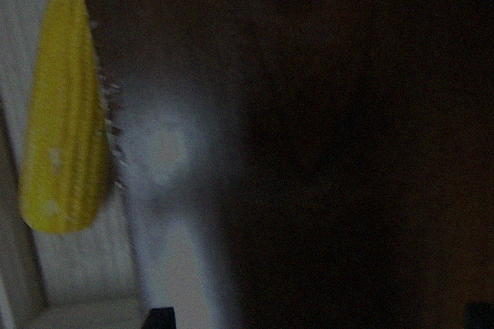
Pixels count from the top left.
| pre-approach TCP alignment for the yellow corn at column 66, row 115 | 14cm left, 5cm up |
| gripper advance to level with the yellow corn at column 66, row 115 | 15cm |
